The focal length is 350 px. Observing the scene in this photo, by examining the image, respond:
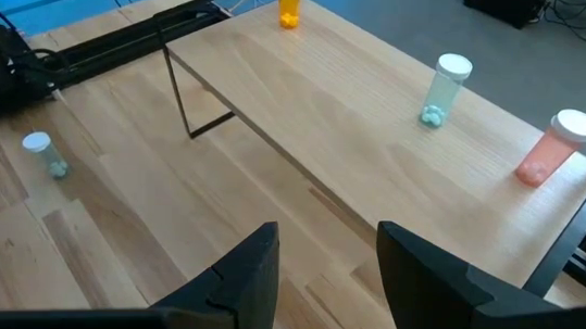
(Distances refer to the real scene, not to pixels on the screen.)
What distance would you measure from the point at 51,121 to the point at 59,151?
0.069 meters

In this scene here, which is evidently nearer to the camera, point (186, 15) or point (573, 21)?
point (186, 15)

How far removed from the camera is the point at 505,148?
30.7 cm

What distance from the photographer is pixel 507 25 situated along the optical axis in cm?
238.9

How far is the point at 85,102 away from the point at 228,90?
33.3 cm

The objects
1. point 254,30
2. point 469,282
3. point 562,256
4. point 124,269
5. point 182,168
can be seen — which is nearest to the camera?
point 469,282

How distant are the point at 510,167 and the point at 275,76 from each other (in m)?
0.233

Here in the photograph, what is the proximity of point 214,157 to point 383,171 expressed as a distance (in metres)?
0.272

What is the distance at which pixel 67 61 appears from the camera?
0.598 metres

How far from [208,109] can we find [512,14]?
8.550ft

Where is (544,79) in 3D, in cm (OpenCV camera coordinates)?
(145.7, -49.2, 200.7)

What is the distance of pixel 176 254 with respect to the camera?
0.397 meters

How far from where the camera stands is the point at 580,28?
232.2 cm

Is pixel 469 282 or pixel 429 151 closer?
pixel 469 282

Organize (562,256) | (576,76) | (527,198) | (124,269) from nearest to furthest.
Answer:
(562,256)
(527,198)
(124,269)
(576,76)

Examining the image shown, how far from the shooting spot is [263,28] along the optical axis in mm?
420

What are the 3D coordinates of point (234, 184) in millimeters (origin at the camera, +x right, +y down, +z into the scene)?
(-76, 26, 462)

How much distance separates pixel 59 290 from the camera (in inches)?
14.51

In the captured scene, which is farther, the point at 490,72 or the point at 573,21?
the point at 573,21

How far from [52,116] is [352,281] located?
0.495m

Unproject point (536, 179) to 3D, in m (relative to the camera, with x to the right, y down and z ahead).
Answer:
(0.196, 0.012, 0.277)

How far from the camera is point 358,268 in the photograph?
15.34 inches

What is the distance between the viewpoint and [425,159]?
0.297 meters
